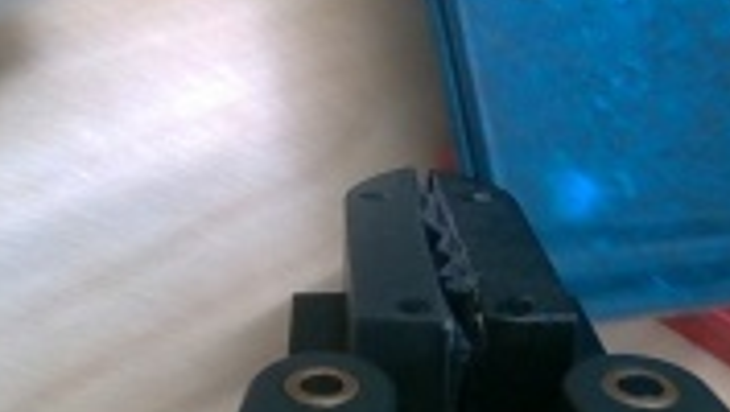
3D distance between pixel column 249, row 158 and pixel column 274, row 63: 0.015 m.
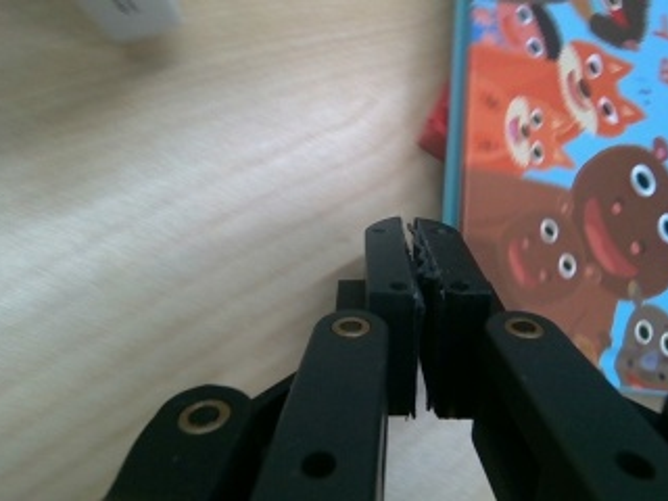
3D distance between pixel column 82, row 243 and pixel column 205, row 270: 0.025 m.
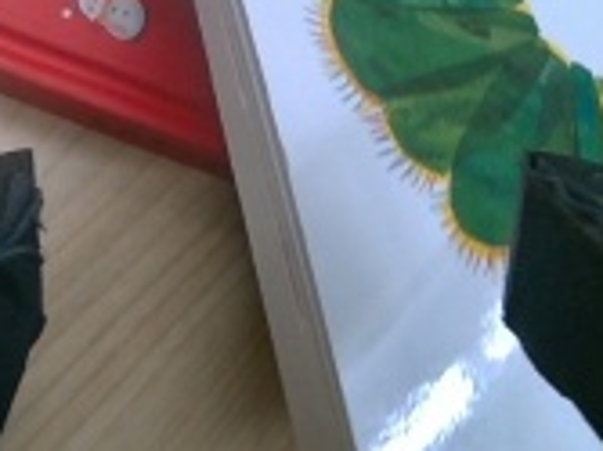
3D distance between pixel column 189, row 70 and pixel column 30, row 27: 0.031 m.
